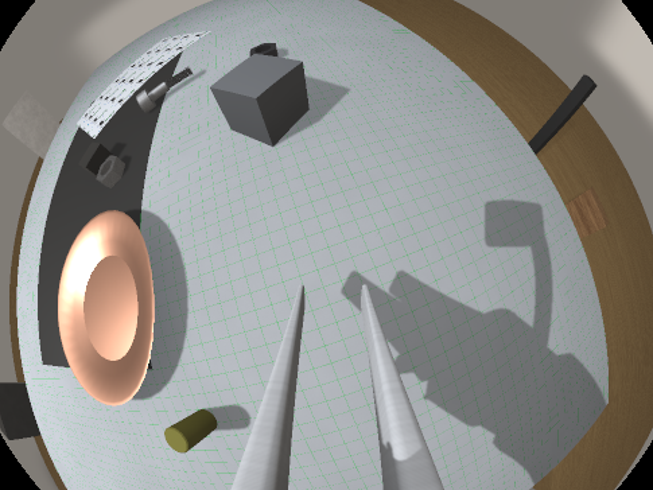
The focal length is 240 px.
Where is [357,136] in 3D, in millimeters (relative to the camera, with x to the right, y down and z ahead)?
(25, -87, 176)

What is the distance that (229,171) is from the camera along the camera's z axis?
0.565 ft

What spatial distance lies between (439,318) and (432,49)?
0.341m

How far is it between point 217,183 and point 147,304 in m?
0.106

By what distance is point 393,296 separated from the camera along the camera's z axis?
139 mm

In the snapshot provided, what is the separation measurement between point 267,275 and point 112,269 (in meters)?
0.153

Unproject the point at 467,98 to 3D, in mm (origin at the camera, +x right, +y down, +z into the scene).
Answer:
(154, -159, 191)

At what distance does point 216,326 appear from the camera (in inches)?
5.44

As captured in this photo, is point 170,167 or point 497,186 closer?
point 497,186

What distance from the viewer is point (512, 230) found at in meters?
0.147

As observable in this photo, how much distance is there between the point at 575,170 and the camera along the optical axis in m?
1.135

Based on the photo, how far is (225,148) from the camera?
180 mm

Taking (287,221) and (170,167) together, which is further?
(170,167)

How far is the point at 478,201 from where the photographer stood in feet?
0.509

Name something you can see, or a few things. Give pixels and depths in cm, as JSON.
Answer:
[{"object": "cylinder", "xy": [190, 431], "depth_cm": 9.0}, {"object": "block", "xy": [263, 97], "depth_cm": 13.2}, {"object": "nut", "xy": [112, 174], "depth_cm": 17.1}, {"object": "plate", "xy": [108, 307], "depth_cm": 13.9}, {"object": "bolt", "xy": [148, 98], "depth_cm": 19.3}]

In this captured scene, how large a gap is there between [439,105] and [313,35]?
0.211 m

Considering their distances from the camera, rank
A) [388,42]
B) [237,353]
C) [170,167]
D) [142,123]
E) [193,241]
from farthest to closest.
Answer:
1. [388,42]
2. [142,123]
3. [170,167]
4. [193,241]
5. [237,353]

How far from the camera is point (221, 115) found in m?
0.195
